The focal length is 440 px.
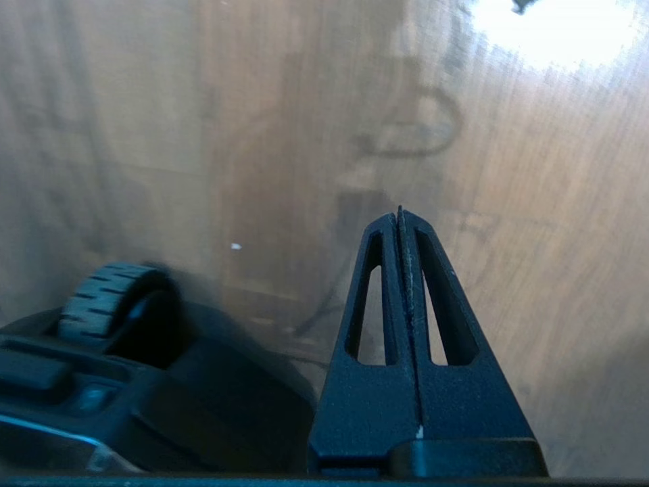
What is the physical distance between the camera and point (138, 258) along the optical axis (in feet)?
1.855

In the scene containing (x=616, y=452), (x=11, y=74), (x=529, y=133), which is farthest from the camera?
(x=616, y=452)

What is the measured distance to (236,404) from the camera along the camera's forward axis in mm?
482

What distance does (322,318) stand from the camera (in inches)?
21.14

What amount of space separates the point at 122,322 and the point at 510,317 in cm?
42.2

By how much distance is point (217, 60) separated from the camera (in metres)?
0.425

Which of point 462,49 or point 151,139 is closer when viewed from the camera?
point 462,49

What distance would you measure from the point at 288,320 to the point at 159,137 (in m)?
0.258

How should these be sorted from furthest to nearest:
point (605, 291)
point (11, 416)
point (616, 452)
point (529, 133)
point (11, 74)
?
point (616, 452) → point (11, 74) → point (605, 291) → point (529, 133) → point (11, 416)

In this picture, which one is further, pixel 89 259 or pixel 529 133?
pixel 89 259

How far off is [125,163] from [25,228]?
19.7 cm

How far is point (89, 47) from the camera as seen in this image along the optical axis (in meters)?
0.452

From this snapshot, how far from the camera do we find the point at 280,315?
21.69 inches

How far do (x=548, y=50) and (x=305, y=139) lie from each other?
236mm

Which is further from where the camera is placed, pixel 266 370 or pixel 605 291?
pixel 266 370

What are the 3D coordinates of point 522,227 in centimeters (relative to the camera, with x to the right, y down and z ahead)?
(20.1, -1.7, 42.4)

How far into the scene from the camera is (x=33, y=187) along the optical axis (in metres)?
0.554

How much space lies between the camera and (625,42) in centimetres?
33.5

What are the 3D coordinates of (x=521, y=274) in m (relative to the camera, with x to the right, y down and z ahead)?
(0.210, 0.033, 0.448)

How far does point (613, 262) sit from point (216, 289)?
45.5 cm

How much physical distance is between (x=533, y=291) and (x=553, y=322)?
5.0cm

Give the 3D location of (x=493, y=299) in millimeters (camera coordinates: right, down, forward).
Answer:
(187, 62, 468)

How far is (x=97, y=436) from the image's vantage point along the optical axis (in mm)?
324
